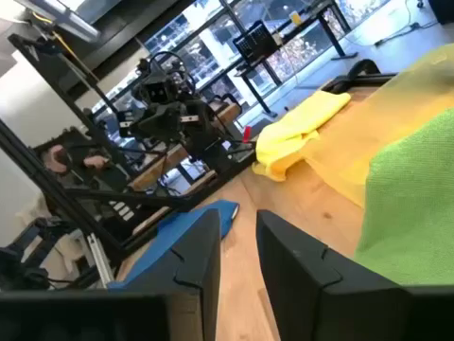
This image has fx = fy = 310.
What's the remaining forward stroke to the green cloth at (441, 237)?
5.5 inches
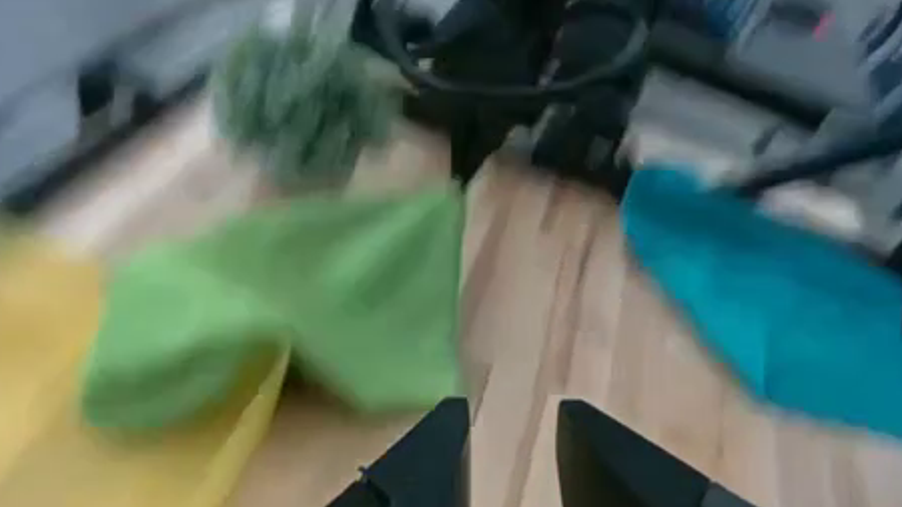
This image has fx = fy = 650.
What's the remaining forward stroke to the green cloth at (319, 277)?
11.5 inches
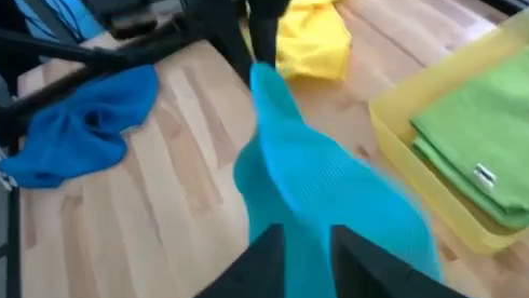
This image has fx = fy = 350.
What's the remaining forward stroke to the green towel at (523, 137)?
10.0 inches
